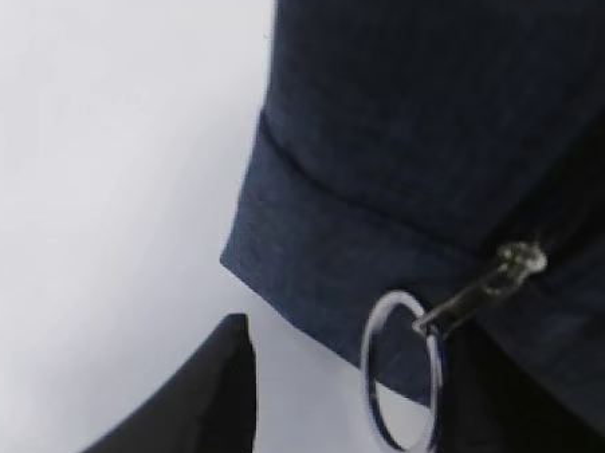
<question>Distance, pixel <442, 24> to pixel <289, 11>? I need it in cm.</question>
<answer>2.0 cm</answer>
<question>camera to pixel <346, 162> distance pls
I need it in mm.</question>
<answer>About 93 mm.</answer>
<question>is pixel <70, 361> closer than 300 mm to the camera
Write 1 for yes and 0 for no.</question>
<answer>1</answer>
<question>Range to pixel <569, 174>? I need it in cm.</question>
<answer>Its depth is about 7.6 cm.</answer>
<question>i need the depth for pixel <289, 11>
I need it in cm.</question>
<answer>The depth is 7.8 cm.</answer>
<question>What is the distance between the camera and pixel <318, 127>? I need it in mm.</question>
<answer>Close to 90 mm.</answer>
